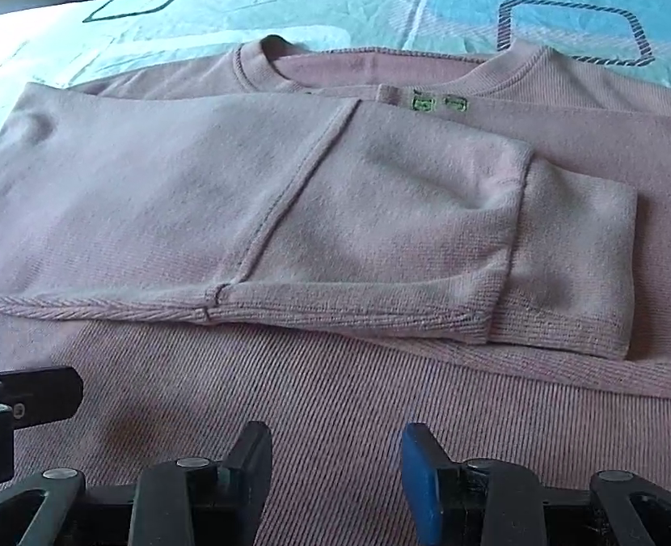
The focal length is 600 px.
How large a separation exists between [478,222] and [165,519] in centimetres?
18.0

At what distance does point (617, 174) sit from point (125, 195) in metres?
0.237

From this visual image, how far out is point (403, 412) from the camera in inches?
7.40

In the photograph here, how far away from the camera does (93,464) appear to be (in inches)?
7.41

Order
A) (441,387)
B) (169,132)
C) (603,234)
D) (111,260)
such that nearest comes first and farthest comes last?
(441,387) → (603,234) → (111,260) → (169,132)

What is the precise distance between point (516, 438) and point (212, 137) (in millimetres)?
211

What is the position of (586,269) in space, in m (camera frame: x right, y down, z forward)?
(0.094, -0.002, 0.213)

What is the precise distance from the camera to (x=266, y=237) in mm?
241

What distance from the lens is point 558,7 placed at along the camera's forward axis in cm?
40.8

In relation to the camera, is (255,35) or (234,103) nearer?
(234,103)

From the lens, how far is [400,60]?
0.346 metres

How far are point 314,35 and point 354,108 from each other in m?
0.145

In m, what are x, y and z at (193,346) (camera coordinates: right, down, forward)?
(-0.053, 0.027, 0.219)

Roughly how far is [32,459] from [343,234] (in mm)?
147

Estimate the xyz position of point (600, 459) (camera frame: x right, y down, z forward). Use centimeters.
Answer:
(8.1, 5.6, 16.5)

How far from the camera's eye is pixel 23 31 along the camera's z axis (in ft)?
1.900

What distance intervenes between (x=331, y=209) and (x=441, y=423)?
0.349 feet

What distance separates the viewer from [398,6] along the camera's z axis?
433mm

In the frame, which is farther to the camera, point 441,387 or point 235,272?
point 235,272

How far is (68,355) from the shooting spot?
0.739 feet

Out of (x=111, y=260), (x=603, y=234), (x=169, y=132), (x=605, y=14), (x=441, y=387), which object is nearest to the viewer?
(x=441, y=387)

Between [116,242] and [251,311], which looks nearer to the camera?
[251,311]

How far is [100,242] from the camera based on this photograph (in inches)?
10.52
